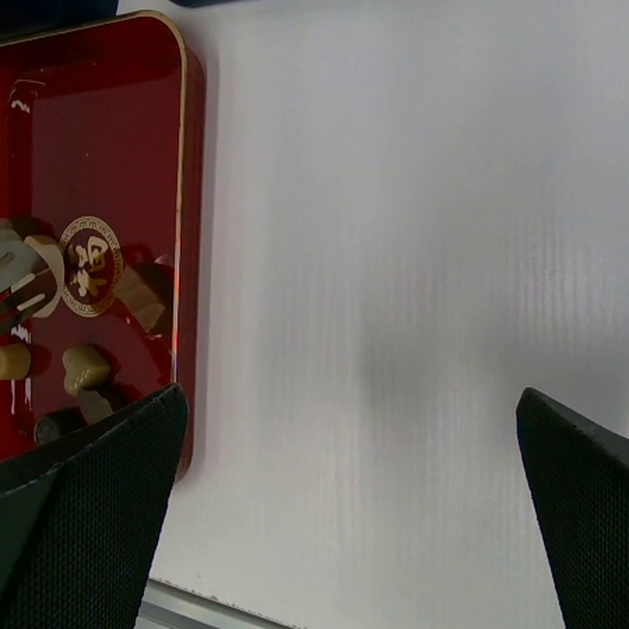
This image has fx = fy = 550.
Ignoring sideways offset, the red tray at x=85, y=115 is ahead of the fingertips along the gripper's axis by 19.8cm.
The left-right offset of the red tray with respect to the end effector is 14.7cm left.
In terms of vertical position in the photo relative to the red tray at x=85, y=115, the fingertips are further down.
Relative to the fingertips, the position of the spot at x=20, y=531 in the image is lower.
